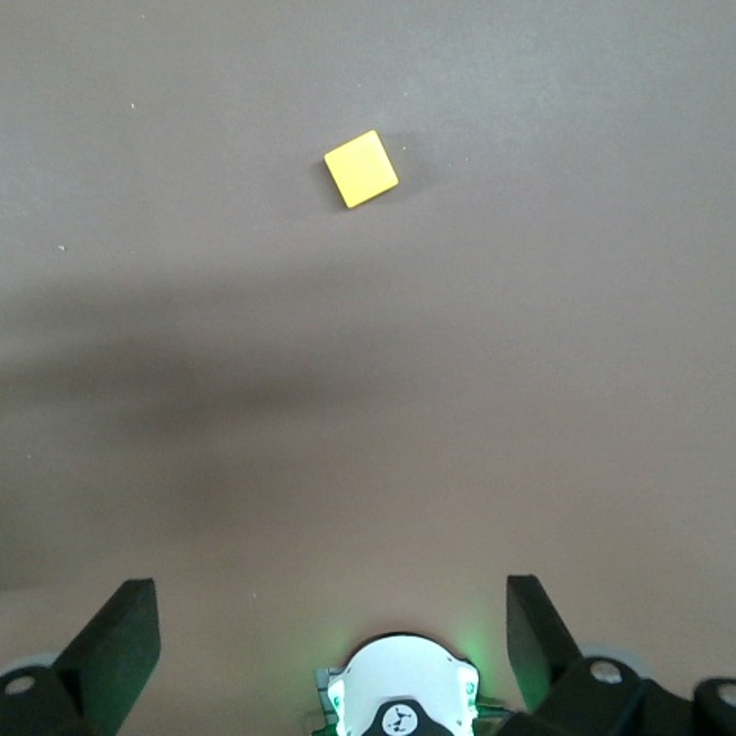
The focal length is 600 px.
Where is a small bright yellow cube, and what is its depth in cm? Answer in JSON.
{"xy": [362, 172], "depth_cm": 51.8}
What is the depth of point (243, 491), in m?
0.665
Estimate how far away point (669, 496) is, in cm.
66.3
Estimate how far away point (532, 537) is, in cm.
68.1
